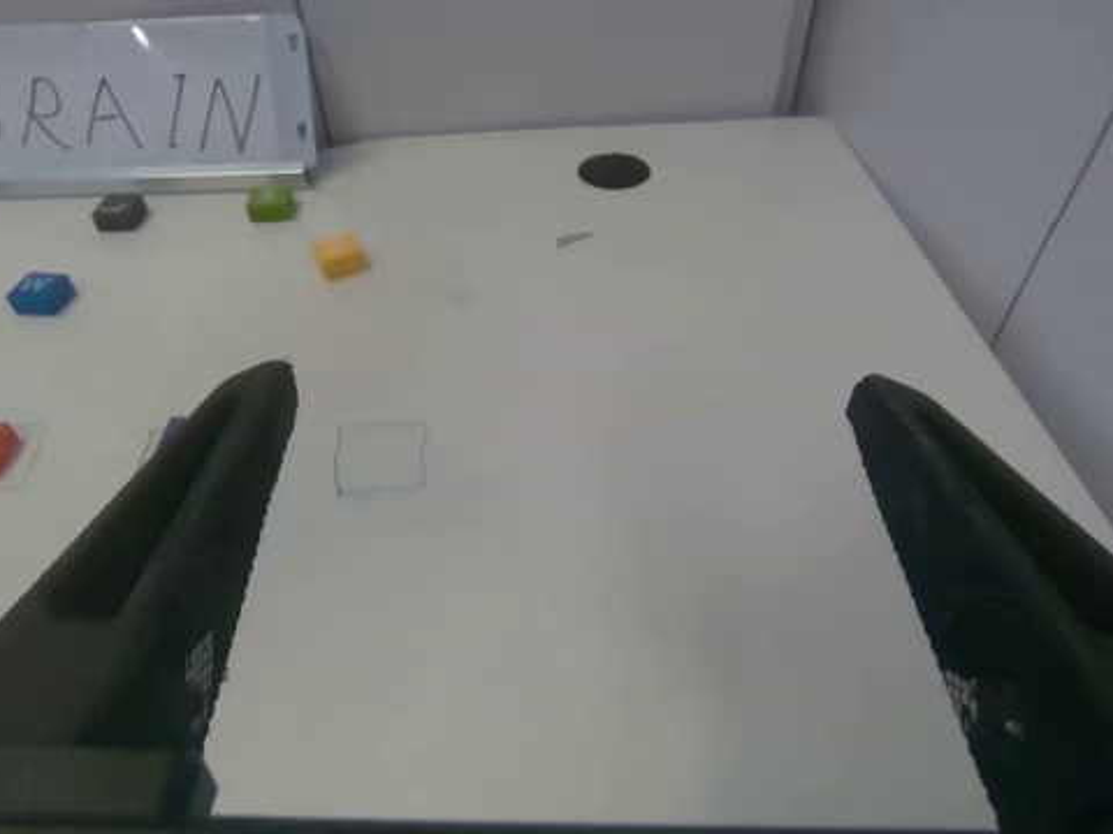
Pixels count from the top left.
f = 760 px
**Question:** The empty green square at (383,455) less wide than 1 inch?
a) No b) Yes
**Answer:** a)

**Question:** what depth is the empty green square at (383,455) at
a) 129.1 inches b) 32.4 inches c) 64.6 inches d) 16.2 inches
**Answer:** d)

